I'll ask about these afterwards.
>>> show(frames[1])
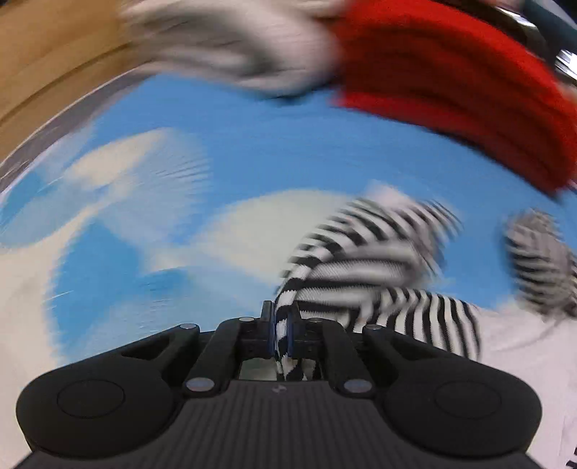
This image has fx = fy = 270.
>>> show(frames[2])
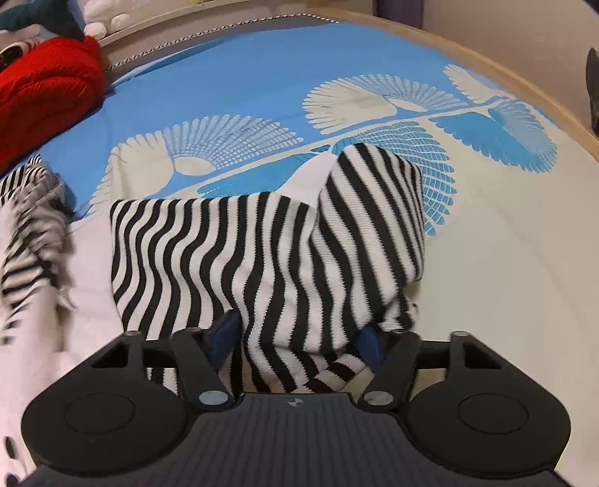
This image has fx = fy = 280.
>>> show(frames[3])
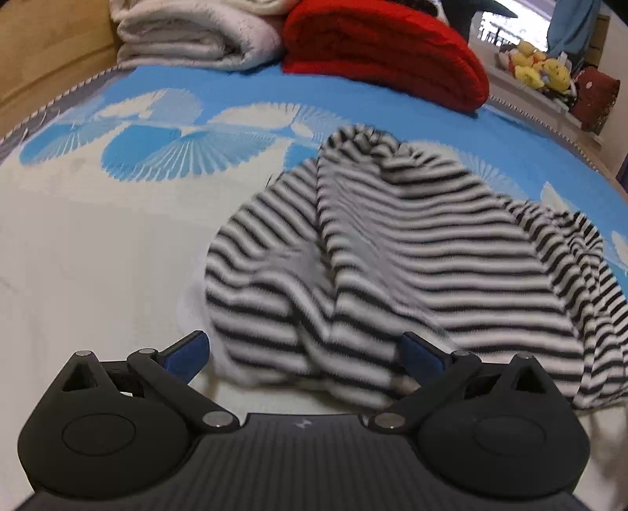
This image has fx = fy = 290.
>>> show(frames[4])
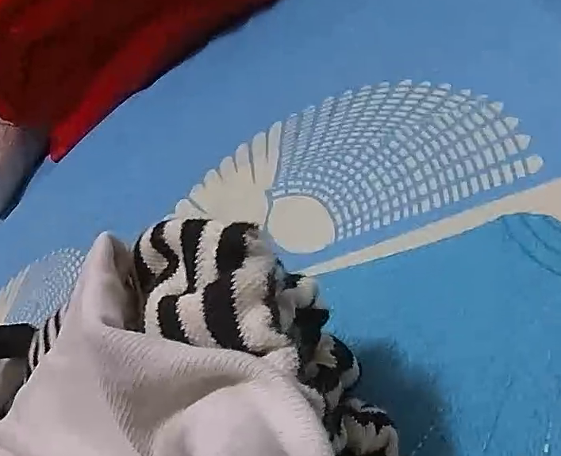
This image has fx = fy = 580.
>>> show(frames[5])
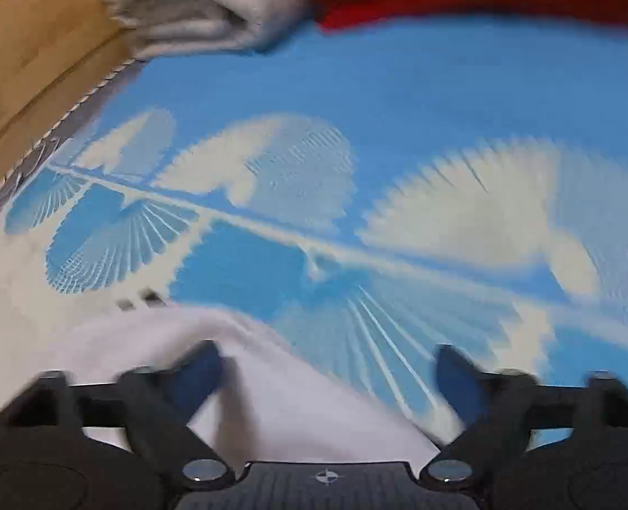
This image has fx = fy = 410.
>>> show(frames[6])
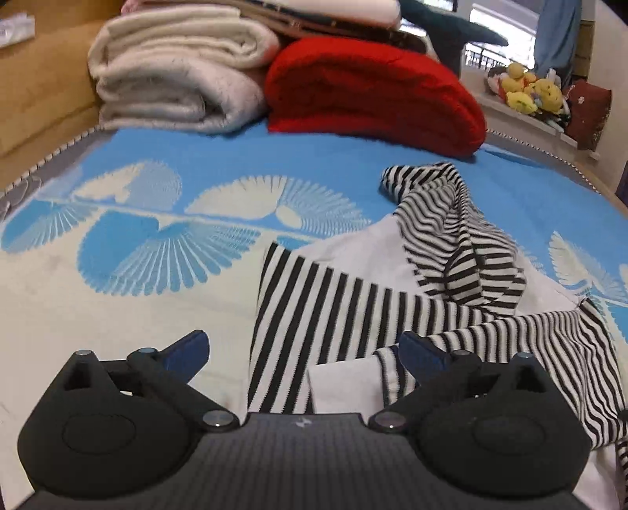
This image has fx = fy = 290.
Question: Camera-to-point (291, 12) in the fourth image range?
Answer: 22.8 inches

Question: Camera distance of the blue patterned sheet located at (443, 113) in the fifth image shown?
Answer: 15.5 inches

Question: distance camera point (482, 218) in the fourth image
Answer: 9.4 inches

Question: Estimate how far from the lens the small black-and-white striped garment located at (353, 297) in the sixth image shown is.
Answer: 10.8 inches

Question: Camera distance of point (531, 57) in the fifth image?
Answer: 16.2 inches

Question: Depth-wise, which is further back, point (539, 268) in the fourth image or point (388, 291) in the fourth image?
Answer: point (388, 291) in the fourth image

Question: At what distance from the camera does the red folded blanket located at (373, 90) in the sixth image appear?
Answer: 22.4 inches

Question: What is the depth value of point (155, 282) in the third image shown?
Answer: 8.7 inches

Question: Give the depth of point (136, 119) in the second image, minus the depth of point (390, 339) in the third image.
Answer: 9.7 inches

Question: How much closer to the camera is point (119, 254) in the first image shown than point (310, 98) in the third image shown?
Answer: 11.2 inches

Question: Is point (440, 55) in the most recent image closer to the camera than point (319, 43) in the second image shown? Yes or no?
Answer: no

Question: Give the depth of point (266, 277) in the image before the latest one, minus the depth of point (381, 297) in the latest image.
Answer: 2.3 inches

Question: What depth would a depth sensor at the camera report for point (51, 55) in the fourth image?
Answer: 27.2 inches

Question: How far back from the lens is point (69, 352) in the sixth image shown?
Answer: 8.6 inches

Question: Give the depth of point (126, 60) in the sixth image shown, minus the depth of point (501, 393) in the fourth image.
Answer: 15.4 inches

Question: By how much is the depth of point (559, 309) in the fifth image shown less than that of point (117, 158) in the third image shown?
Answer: 4.2 inches

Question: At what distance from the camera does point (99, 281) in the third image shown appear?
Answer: 8.4 inches

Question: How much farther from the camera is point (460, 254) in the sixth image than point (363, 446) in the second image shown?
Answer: 10.3 inches

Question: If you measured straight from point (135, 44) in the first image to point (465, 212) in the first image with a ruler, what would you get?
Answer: 37.0 inches

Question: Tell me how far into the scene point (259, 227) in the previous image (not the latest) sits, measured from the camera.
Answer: 14.6 inches

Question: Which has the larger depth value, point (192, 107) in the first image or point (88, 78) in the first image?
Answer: point (88, 78) in the first image

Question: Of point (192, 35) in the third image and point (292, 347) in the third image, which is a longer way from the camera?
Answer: point (192, 35) in the third image

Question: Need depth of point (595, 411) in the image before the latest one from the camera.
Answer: 2.6 inches

